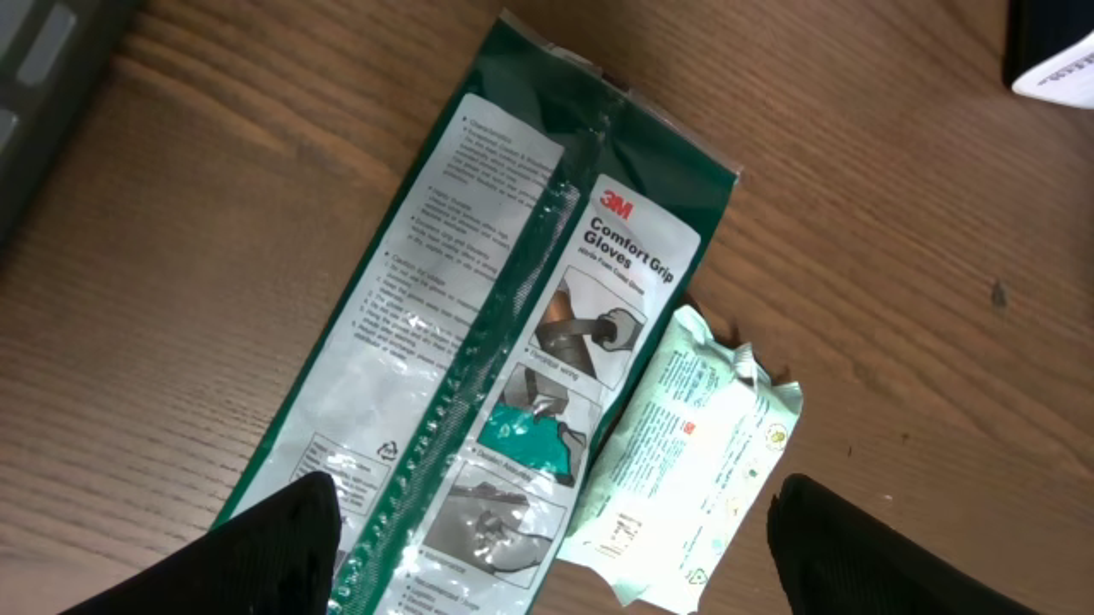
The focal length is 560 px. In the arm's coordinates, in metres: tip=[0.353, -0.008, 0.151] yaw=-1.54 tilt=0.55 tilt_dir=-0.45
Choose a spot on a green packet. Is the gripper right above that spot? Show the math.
Green packet: at (453, 402)
Going straight down, the gripper lands at: (454, 394)
Gap right in the picture: about 0.000 m
Gap up in the picture: about -0.003 m
Picture right, in the arm's axes = (cos(yaw), sin(yaw)) = (cos(-1.54), sin(-1.54)) = (0.031, -1.000)
Picture up, in the arm's axes = (-sin(yaw), cos(yaw)) = (1.000, 0.031)
Move = gap right * picture right + gap up * picture up = 0.000 * (0.031, -1.000) + (-0.003) * (1.000, 0.031) = (-0.003, 0.000) m
New position = tip + move = (0.353, -0.008) + (-0.003, 0.000) = (0.350, -0.008) m
Length of the move = sqrt((-0.003)^2 + 0.000^2) = 0.003 m
Lined up (within 0.02 m)? 0.003 < 0.02, so yes
